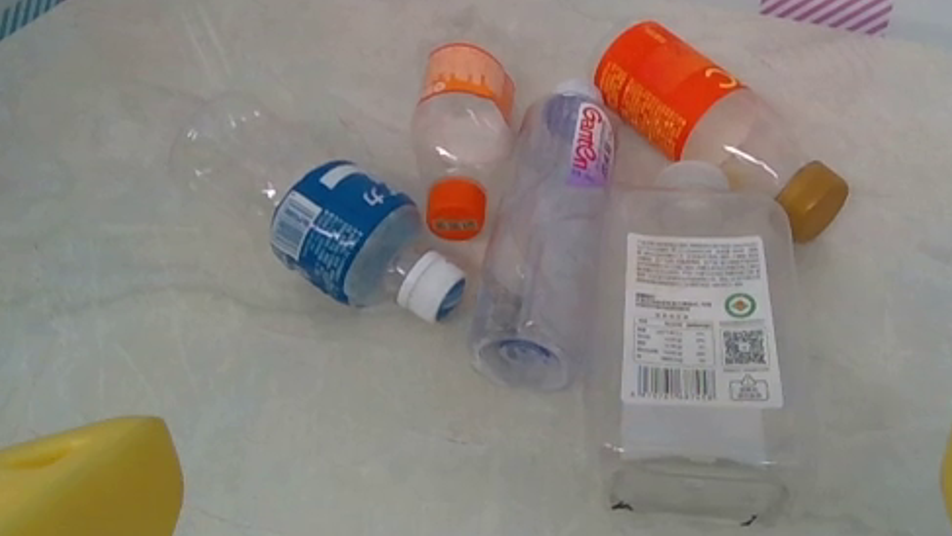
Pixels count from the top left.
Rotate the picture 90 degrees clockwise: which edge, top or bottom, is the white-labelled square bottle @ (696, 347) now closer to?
Bottom.
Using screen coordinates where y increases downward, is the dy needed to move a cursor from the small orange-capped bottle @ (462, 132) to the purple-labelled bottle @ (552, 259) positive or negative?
Positive.
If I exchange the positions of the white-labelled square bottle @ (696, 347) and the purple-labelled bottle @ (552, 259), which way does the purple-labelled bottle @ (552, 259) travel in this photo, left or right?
Right.
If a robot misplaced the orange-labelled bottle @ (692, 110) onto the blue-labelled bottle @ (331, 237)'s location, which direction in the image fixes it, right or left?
Right.
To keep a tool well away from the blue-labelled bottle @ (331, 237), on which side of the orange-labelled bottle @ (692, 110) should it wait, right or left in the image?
Right.
